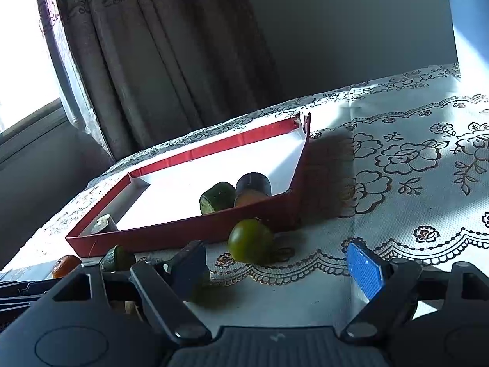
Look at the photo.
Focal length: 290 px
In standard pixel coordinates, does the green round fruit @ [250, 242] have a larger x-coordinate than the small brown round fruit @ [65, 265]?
Yes.
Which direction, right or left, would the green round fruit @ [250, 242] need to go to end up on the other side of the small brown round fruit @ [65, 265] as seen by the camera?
Left.
